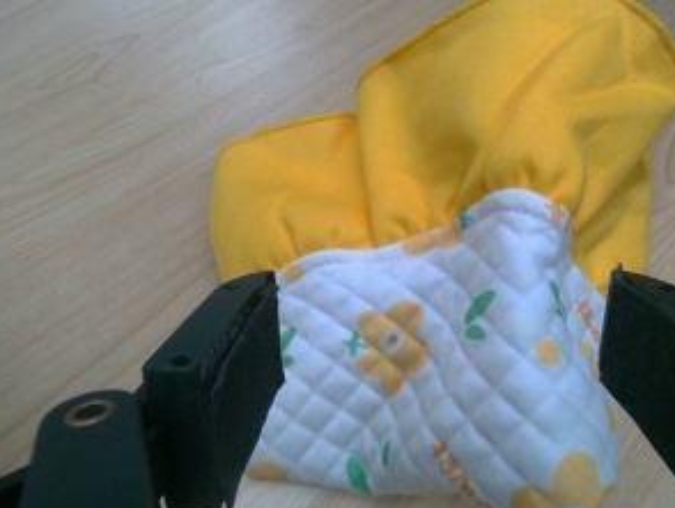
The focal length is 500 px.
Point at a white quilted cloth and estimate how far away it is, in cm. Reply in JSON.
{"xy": [444, 398], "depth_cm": 13.8}
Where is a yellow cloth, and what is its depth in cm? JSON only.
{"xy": [524, 97], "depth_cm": 15.3}
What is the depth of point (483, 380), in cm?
12.9
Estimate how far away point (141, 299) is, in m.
0.202
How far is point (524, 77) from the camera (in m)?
0.158
